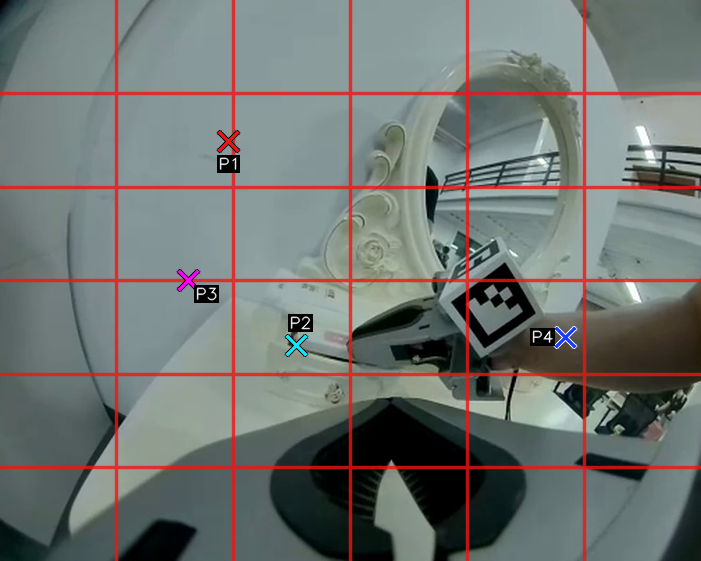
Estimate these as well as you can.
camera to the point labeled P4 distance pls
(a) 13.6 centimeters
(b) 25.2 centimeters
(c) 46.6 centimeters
a
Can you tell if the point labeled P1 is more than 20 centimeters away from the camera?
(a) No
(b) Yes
b
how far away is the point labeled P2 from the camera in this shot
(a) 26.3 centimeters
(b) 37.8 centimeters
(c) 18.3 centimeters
a
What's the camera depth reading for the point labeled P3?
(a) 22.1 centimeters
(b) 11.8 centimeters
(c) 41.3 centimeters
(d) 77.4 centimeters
c
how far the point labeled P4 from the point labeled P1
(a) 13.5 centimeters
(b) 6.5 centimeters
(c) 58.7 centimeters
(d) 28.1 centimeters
c
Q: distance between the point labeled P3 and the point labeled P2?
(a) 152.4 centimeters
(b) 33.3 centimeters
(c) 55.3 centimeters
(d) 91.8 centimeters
b
